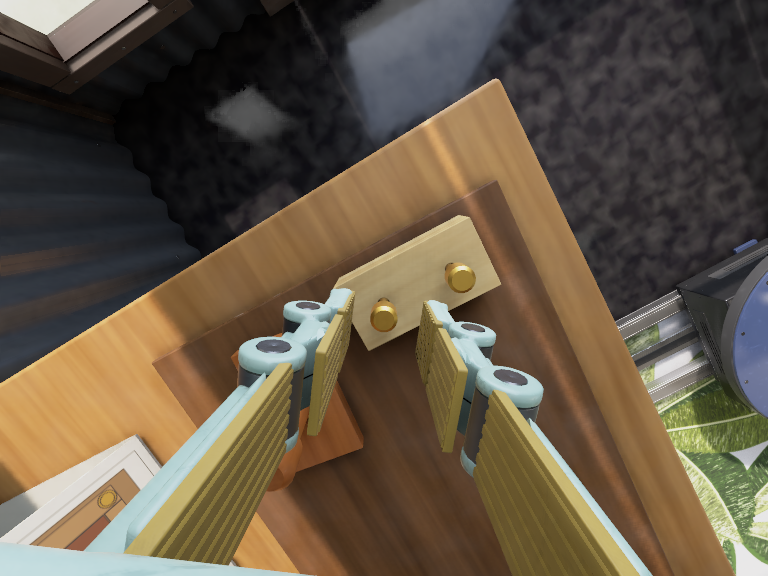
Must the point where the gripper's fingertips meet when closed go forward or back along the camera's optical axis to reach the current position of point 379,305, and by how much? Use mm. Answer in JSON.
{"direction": "forward", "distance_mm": 28}

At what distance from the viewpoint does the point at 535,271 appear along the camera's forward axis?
0.958 ft

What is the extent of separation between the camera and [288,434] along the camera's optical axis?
0.409ft

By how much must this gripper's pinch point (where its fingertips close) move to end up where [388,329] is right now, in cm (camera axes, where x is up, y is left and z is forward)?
(0.1, -0.2, 2.7)

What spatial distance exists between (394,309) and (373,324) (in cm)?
1.5

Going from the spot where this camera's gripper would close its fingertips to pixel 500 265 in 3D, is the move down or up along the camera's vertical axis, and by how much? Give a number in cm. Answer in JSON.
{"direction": "up", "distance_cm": 4.2}

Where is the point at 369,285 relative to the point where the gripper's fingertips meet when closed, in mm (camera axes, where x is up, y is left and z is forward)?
(27, 10, 59)

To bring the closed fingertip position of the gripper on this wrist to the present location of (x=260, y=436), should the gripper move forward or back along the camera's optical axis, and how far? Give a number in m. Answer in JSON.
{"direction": "back", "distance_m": 0.105}

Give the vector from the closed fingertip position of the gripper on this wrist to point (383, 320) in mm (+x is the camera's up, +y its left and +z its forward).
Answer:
(6, 1, 25)

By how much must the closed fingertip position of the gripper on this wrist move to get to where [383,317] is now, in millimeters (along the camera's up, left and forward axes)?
(8, 1, 25)

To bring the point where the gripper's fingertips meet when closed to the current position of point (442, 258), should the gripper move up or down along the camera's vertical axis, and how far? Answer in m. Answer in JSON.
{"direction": "up", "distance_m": 0.044}

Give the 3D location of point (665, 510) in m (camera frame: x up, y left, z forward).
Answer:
(-0.200, -0.253, 0.350)

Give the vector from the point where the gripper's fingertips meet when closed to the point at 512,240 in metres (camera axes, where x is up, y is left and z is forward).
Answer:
(0.060, -0.094, 0.088)

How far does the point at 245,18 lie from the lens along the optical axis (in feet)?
3.135

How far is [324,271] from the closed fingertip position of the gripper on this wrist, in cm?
11.0

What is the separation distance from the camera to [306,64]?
0.978 m

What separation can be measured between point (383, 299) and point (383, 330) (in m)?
0.038

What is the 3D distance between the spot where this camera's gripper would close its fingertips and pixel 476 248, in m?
0.094

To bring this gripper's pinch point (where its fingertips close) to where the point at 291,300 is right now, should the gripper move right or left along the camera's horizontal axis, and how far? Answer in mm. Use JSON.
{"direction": "left", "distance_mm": 71}

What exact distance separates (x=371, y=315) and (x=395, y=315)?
0.045 feet
